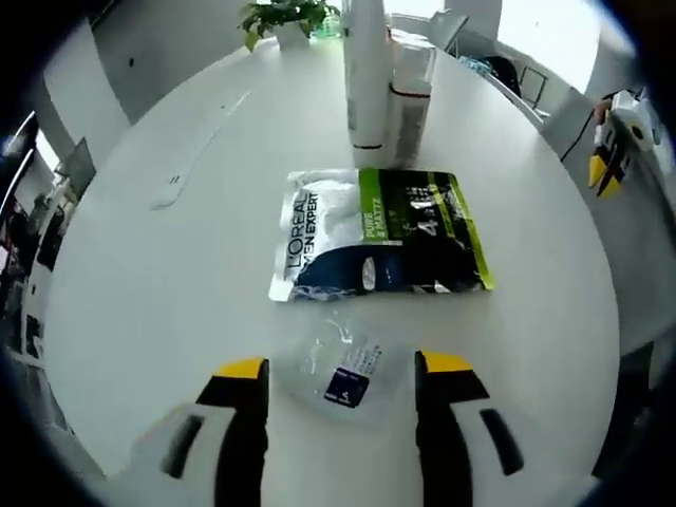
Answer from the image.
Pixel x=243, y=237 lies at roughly 6.8 inches from the camera.
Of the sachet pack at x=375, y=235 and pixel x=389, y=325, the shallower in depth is pixel x=389, y=325.
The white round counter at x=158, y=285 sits 6.1 inches from the camera.
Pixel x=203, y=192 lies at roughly 8.0 inches from the camera.
